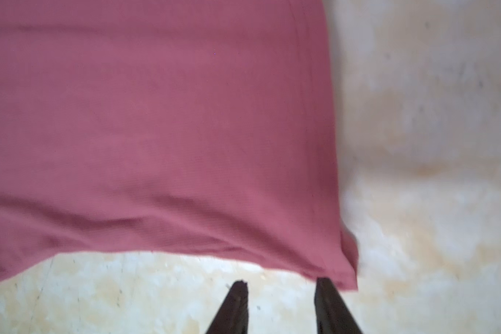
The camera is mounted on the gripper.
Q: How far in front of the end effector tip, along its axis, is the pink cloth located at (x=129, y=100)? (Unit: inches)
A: 3.9
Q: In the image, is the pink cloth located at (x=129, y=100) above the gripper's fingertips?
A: yes
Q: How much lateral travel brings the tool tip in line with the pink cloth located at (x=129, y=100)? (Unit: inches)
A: left by 3.8
